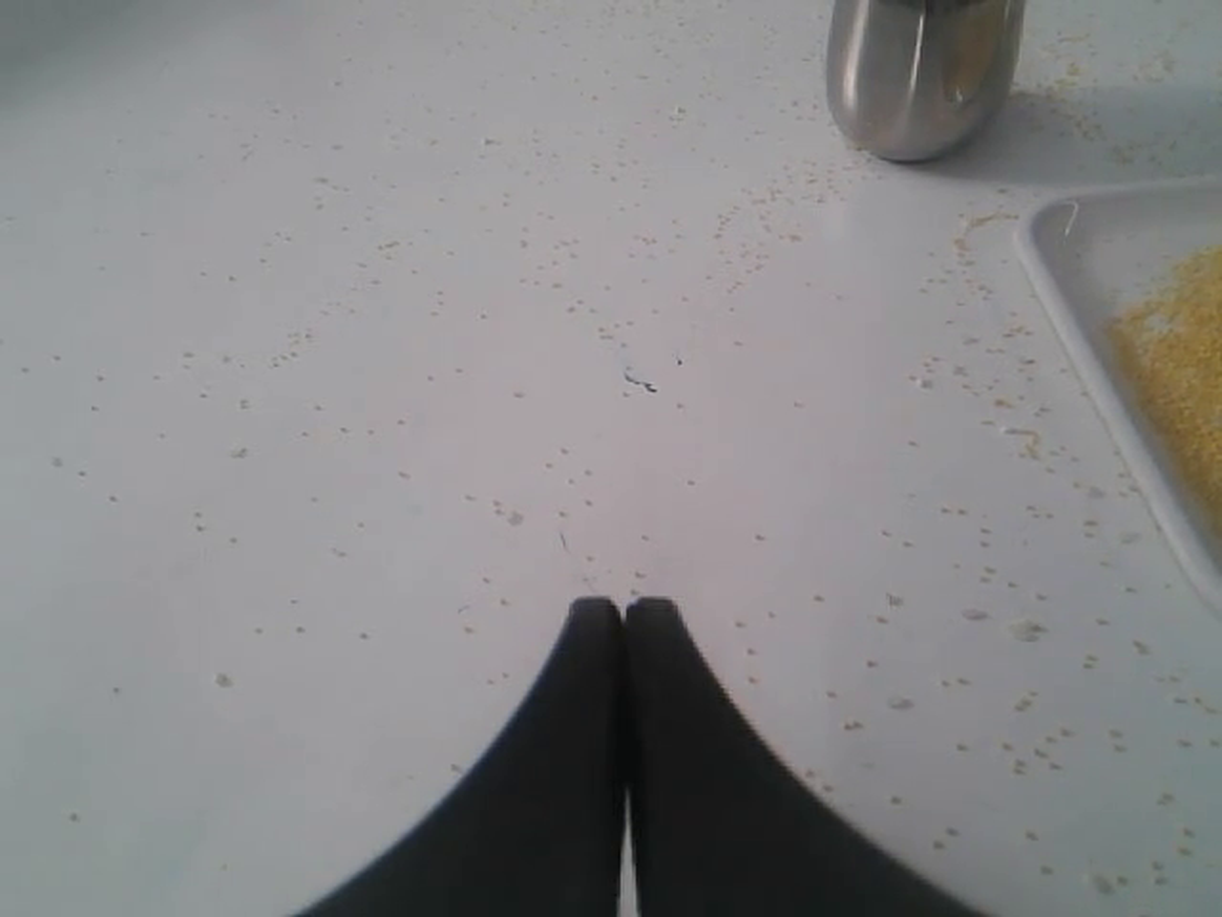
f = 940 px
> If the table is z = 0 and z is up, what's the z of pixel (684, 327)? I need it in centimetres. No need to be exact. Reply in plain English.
Its height is 0 centimeters.
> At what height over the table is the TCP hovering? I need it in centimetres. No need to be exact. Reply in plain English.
The tips are 12 centimeters up.
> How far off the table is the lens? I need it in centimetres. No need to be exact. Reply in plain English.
The camera is at 23 centimeters.
